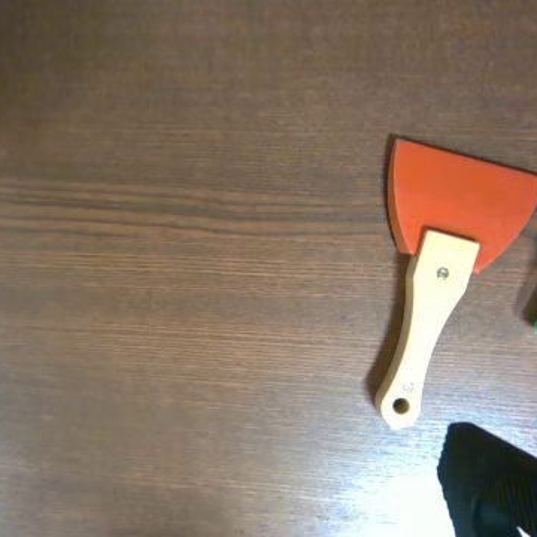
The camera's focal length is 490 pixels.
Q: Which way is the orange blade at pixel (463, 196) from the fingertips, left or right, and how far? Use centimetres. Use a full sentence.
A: The side-to-side move that centers the gripper on the orange blade at pixel (463, 196) is 16.5 centimetres right.
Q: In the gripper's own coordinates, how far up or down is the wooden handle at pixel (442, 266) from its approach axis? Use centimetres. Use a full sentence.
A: The gripper's vertical error to the wooden handle at pixel (442, 266), expressed in its own frame, is 5.5 centimetres down.
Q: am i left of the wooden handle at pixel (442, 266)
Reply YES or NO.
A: YES.
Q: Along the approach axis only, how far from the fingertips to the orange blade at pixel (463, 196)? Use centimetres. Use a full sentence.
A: The approach depth from the fingertips to the orange blade at pixel (463, 196) is about 23.0 centimetres.
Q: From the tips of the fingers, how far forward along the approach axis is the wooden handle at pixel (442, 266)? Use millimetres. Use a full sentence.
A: Along the tool axis, the wooden handle at pixel (442, 266) sits beyond the tool tip by 207 millimetres.
